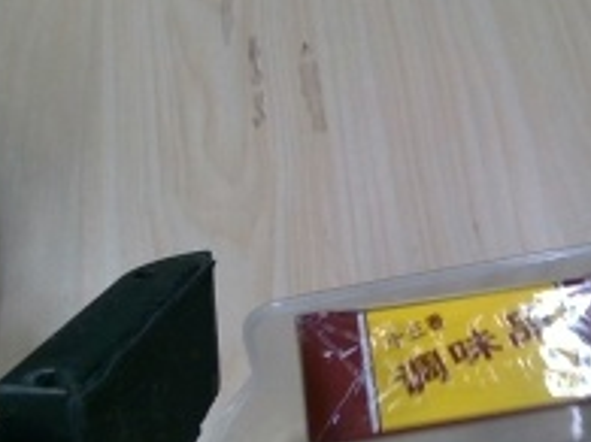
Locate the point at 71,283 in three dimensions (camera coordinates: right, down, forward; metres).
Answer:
(-0.083, 0.024, 0.264)

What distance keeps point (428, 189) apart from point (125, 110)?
13.6cm

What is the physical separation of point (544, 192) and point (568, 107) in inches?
1.89

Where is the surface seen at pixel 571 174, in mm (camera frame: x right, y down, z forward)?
(116, -20, 264)

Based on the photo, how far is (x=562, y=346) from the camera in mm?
107

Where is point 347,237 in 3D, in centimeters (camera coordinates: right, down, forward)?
(2.1, 0.7, 26.0)

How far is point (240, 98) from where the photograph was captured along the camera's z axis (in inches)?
11.78

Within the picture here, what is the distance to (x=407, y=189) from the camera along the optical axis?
0.268 meters

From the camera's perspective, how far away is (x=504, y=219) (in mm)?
257

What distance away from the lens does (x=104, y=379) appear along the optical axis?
7.0 centimetres

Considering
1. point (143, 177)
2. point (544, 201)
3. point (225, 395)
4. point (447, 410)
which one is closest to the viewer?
point (447, 410)

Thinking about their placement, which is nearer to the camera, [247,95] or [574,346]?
[574,346]

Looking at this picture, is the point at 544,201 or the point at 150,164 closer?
the point at 544,201

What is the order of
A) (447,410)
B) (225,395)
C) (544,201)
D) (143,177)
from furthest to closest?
1. (143,177)
2. (544,201)
3. (225,395)
4. (447,410)

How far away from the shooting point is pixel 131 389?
0.075 m

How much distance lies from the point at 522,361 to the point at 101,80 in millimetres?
253

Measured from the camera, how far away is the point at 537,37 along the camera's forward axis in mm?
302

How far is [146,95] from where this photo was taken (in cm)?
30.4

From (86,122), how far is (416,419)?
0.769 ft

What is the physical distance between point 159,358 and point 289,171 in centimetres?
20.1

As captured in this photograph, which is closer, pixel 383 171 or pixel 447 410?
pixel 447 410

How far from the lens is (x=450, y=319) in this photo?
11.1 centimetres

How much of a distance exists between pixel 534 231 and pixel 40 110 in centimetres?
21.6
